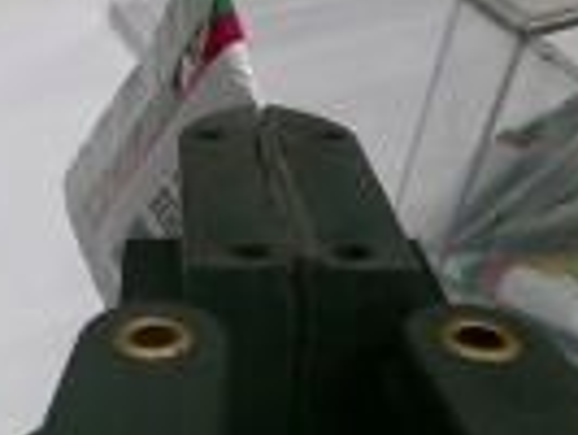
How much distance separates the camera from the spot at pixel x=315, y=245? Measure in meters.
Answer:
0.08 meters
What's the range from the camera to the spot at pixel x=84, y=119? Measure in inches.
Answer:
12 inches
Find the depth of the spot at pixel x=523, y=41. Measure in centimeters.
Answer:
18 centimeters
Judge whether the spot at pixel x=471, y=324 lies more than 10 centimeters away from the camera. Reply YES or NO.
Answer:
NO
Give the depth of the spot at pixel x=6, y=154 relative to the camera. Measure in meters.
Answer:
0.29 meters
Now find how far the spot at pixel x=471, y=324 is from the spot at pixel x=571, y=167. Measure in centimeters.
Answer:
12 centimeters
